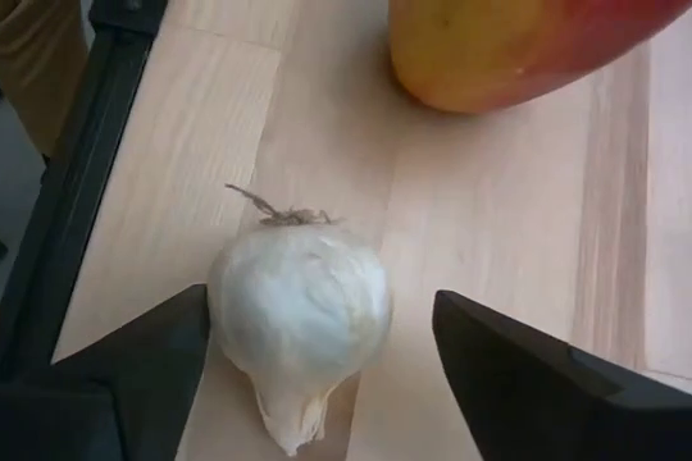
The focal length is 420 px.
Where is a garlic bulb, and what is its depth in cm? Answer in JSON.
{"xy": [299, 314], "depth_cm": 9.0}
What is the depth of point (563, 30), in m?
0.095
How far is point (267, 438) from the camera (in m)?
0.124
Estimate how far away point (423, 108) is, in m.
0.151
